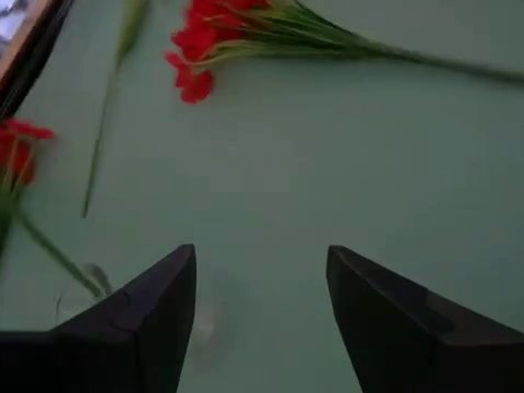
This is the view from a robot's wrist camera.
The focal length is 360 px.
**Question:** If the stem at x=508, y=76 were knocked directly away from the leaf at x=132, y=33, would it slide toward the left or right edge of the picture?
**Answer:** Right

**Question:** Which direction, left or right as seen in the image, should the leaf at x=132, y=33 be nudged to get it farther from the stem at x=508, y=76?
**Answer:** Left

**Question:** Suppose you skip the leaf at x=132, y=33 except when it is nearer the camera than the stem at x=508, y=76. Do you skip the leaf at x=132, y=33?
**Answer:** Yes

